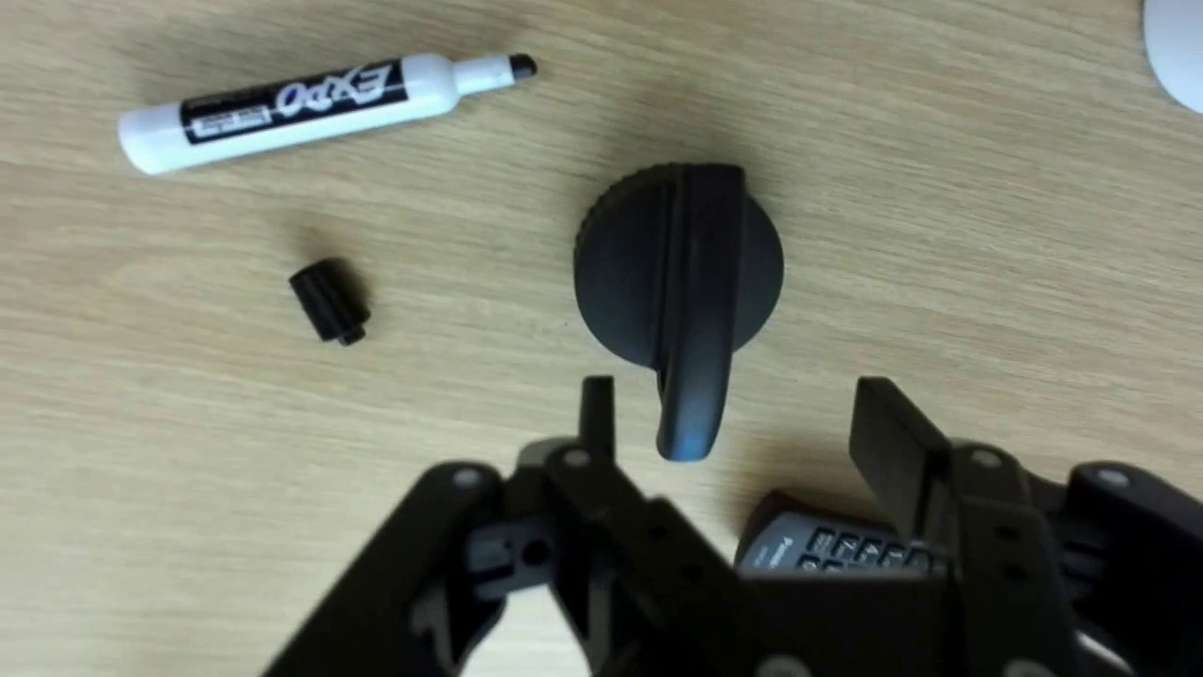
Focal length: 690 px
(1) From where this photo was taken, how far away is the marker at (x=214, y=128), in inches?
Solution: roughly 7.8 in
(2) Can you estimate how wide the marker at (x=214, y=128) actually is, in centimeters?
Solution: roughly 1.7 cm
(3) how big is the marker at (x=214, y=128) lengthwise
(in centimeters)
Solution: roughly 12.1 cm
